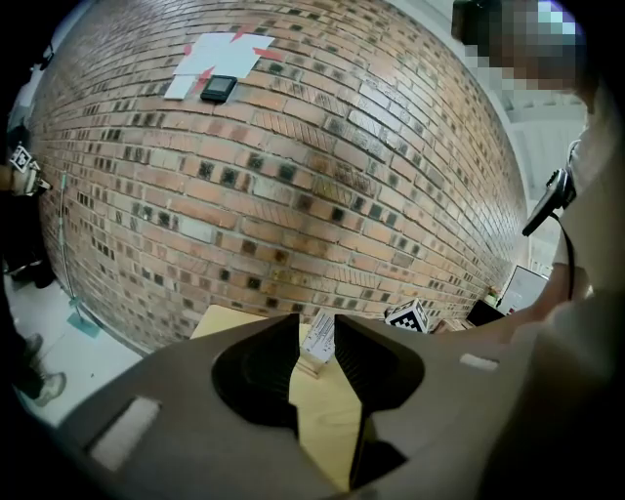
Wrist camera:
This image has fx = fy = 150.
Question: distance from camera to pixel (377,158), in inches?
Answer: 15.9 in

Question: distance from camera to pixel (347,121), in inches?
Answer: 13.9 in

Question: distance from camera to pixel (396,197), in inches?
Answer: 18.1 in

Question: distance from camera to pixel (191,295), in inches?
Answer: 17.4 in

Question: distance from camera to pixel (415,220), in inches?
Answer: 19.8 in

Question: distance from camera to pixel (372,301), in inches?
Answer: 23.5 in

